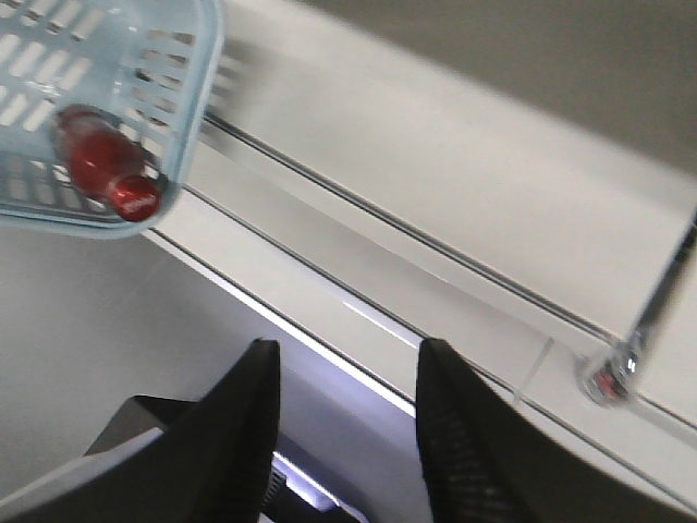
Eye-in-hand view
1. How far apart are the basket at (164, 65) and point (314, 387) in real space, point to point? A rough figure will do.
~88 centimetres
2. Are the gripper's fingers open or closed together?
Open
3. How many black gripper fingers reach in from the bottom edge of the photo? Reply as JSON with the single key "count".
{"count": 2}
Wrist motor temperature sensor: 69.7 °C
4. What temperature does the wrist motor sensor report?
The wrist motor sensor reports 69.7 °C.
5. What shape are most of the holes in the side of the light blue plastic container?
Elongated slots
